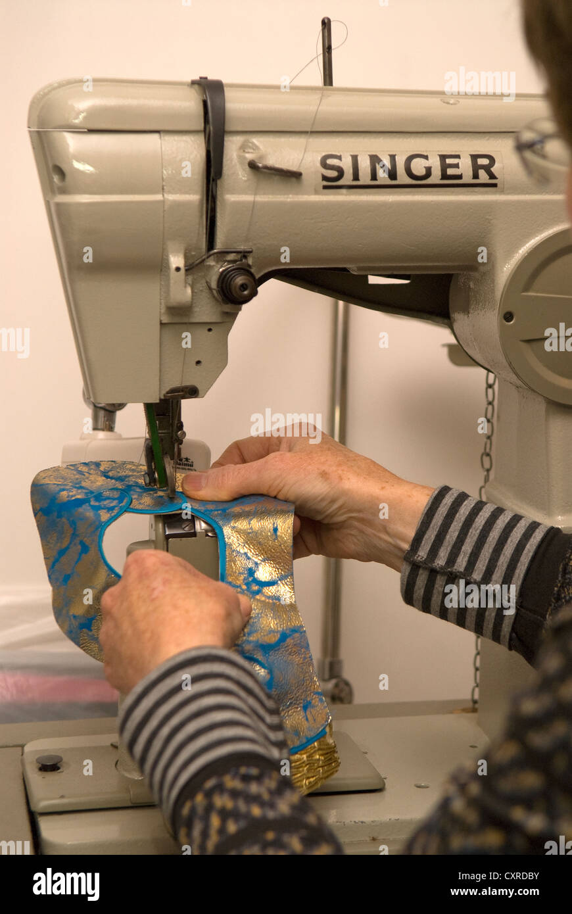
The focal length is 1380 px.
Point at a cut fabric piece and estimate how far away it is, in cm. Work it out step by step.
Location: (239, 567)
Edges: (42, 471), (338, 759)
Apparent span = √((338 - 42)² + (759 - 471)²) = 413 px
True span ≈ 23.8 cm
Depth = focal length × true span / apparent span = 1380 × 23.8 / 413 = 79.5 cm
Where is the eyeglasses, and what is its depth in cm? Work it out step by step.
Location: (544, 151)
Edges: (532, 121), (555, 183)
Apparent span = √((555 - 532)² + (183 - 121)²) = 66 px
True span ≈ 3.2 cm
Depth = focal length × true span / apparent span = 1380 × 3.2 / 66 = 66.9 cm
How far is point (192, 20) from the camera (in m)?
1.140
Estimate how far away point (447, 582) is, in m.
0.816
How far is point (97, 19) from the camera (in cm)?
112.8
